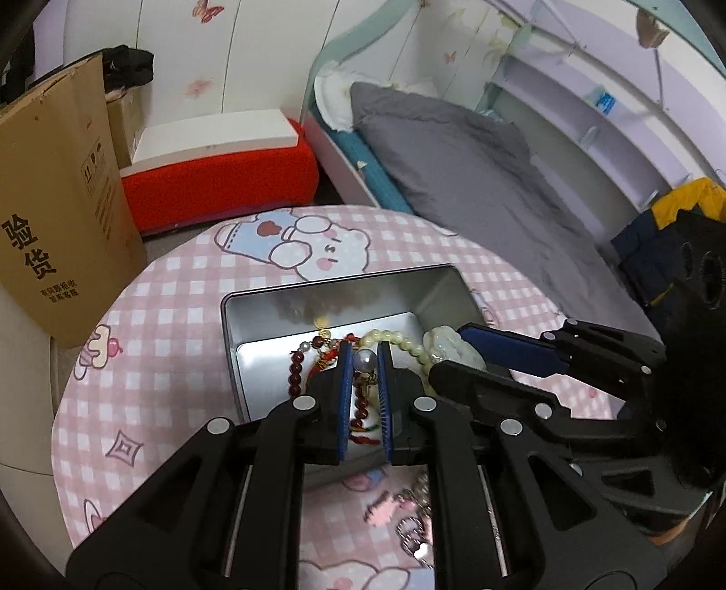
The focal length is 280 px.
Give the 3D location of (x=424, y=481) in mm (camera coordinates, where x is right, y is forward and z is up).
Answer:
(39, 149, -135)

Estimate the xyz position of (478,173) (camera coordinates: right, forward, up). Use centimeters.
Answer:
(40.4, 90.1, 38.2)

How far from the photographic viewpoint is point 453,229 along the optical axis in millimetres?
689

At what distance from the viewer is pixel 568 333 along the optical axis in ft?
0.402

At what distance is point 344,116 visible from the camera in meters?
0.962

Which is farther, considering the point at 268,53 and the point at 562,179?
the point at 562,179

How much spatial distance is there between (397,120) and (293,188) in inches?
19.17

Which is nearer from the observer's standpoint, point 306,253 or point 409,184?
point 306,253

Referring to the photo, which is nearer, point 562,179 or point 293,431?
point 293,431

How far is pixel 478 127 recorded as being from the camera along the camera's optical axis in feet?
3.685

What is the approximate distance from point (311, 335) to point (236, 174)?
90.3cm

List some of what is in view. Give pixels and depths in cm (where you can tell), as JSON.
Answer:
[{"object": "cream bead bracelet", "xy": [390, 338]}, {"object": "tin", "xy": [254, 313], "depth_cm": 14.1}, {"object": "dark red bead bracelet", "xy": [297, 368]}, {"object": "pearl earring", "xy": [364, 361], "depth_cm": 12.1}, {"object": "pink checked tablecloth", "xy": [182, 281], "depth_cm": 18.2}]

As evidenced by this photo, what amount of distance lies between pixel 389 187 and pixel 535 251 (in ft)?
1.595

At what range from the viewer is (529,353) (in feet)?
0.373

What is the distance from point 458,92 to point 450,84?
0.086 metres

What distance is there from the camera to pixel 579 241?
0.882 meters

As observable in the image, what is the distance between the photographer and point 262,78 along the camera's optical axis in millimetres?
898

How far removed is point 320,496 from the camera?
131 mm
